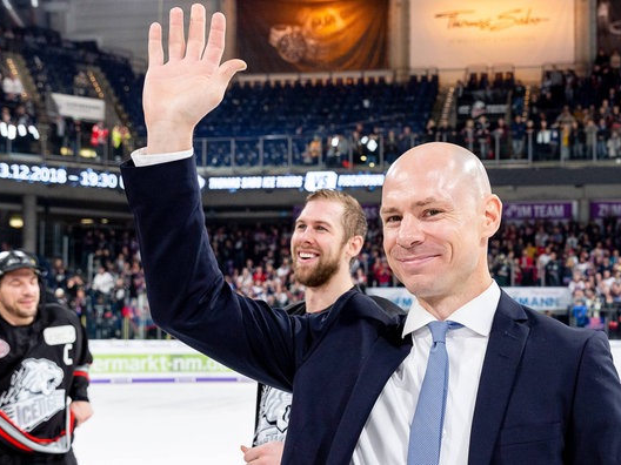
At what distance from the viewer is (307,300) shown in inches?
135

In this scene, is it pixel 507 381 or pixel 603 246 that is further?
pixel 603 246

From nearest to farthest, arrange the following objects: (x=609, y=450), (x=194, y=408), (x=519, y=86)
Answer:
(x=609, y=450) → (x=194, y=408) → (x=519, y=86)

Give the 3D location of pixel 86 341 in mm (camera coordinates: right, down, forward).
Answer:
(-1128, 548, 4759)

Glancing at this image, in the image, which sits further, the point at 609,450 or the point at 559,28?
the point at 559,28

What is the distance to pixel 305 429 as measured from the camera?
1682 mm

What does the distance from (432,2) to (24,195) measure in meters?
13.9

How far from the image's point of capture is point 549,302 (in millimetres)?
17333

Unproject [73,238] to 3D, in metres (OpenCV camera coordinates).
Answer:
(-5.39, 0.15, 21.51)

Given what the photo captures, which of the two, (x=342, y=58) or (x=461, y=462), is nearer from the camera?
(x=461, y=462)

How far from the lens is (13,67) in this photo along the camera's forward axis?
25.2 meters

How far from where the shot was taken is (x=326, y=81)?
29088 mm

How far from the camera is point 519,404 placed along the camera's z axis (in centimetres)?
154

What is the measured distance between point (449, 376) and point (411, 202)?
31cm

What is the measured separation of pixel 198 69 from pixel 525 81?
27566mm

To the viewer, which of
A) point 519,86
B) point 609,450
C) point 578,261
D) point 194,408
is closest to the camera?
point 609,450

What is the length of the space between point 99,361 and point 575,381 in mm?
12531

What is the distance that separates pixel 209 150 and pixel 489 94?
880cm

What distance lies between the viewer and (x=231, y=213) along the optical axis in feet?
86.1

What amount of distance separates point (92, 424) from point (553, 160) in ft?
43.4

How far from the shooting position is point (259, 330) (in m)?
1.79

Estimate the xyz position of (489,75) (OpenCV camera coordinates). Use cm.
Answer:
(509, -446, 2717)

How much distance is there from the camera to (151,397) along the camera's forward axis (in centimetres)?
1178
